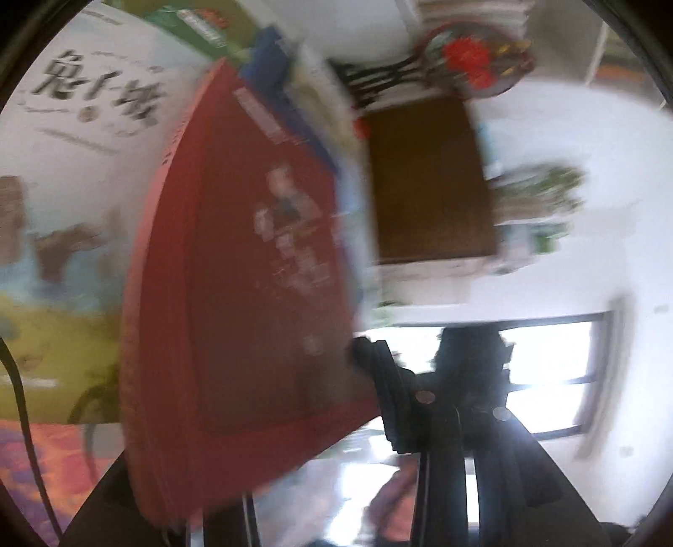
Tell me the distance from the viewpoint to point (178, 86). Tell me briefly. Point (178, 86) has a depth from the camera of 9.7 centimeters.
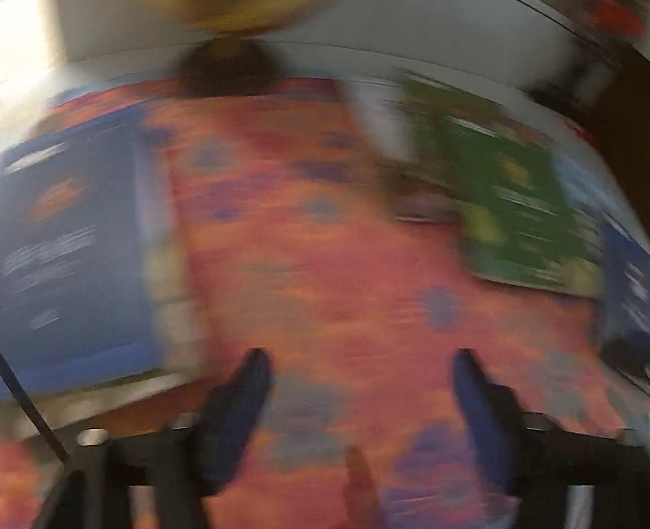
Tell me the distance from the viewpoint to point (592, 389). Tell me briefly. Point (592, 389) has a depth from the camera of 22.8 centimeters.
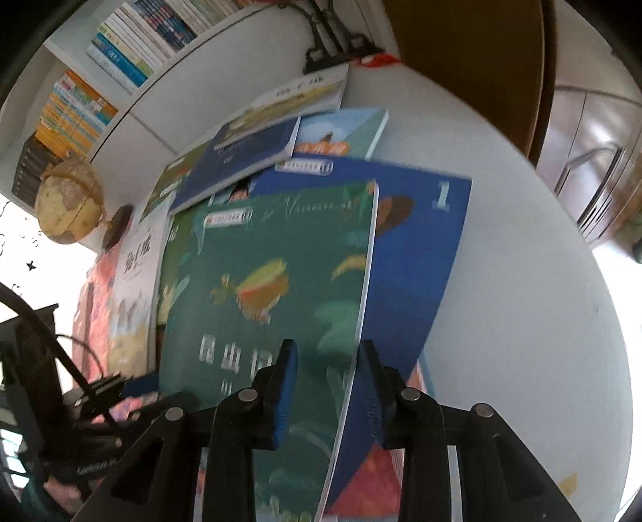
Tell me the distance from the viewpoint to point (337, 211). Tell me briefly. Point (337, 211) has a depth from the camera of 14.8 centimeters.
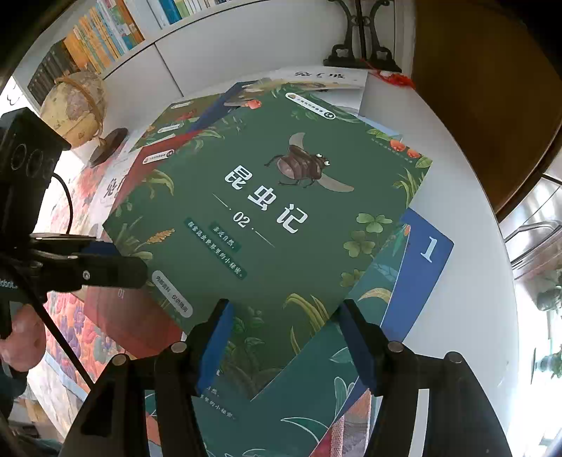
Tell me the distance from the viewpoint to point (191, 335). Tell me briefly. Point (191, 335) has a depth from the camera of 8.2 centimeters.
